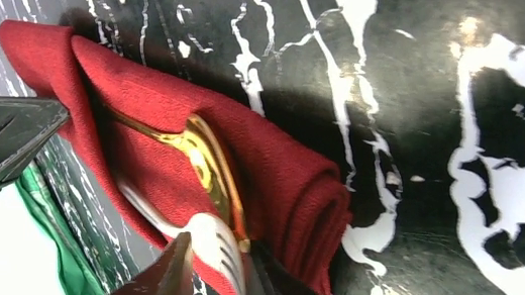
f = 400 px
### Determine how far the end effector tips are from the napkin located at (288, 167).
0.046 meters

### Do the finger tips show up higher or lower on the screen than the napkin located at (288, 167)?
lower

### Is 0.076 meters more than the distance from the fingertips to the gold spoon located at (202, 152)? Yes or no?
yes

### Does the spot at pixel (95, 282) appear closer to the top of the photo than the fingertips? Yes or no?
no

